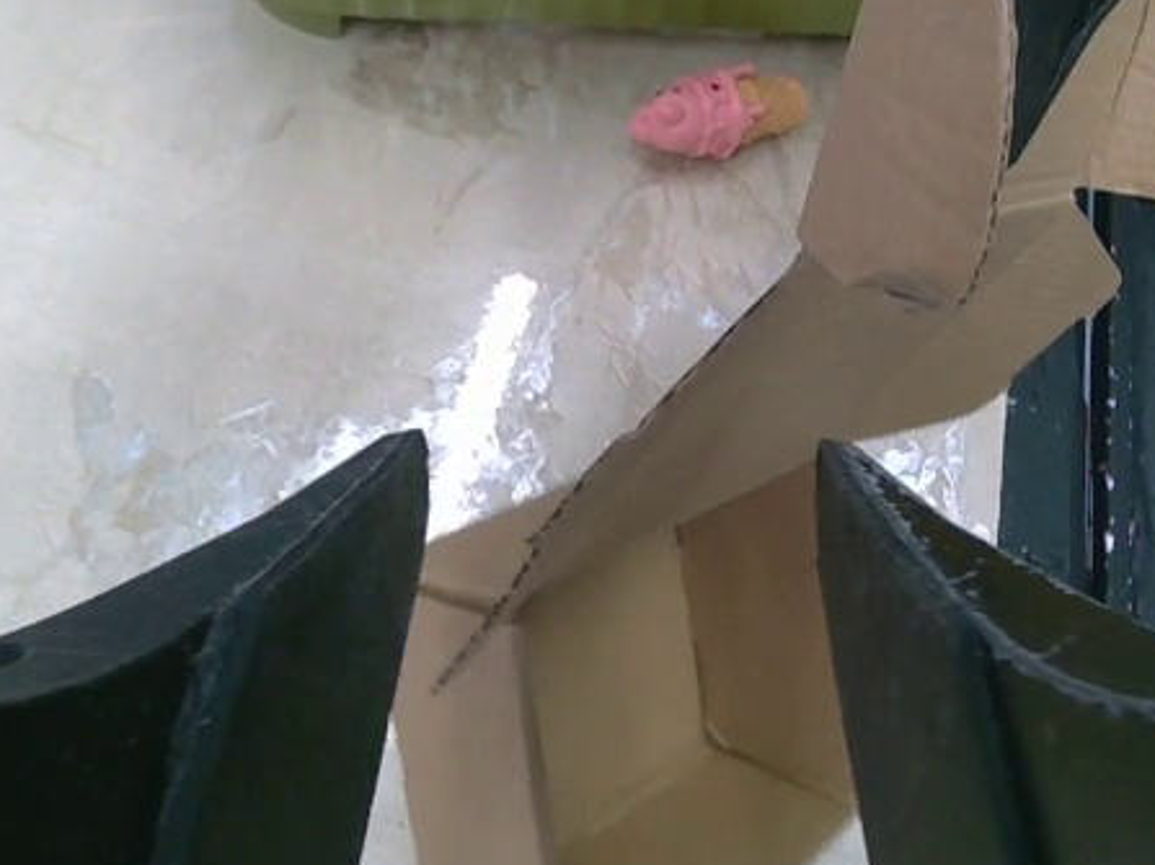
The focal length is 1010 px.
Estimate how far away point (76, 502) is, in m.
0.335
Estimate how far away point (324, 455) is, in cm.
35.4
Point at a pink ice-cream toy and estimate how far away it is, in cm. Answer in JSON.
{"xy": [717, 114], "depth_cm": 40.1}
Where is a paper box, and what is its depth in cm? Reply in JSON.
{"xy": [618, 716], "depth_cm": 31.5}
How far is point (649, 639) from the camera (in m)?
0.327
